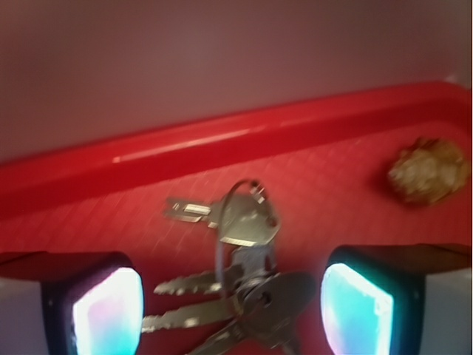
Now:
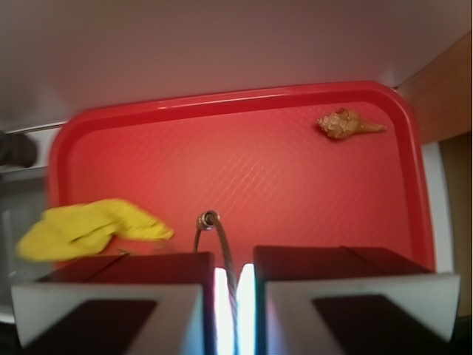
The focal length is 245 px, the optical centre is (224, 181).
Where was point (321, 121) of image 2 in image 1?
[403, 174]
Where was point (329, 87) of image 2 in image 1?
[388, 101]
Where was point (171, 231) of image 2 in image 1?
out of view
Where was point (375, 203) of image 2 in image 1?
out of view
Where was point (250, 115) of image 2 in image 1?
[236, 176]
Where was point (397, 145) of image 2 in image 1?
out of view
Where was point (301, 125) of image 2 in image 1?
[346, 184]
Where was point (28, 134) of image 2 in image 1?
out of view
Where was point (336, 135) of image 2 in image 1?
[434, 201]
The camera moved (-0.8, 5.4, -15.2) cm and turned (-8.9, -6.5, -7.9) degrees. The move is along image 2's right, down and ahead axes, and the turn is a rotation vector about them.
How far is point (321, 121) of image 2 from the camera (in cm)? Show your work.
In image 1: (403, 174)
Lens distortion: too large to triangulate
Depth ≈ 24.6 cm
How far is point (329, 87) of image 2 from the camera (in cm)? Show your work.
In image 1: (388, 101)
Lens distortion: too large to triangulate
Depth ≈ 25.7 cm
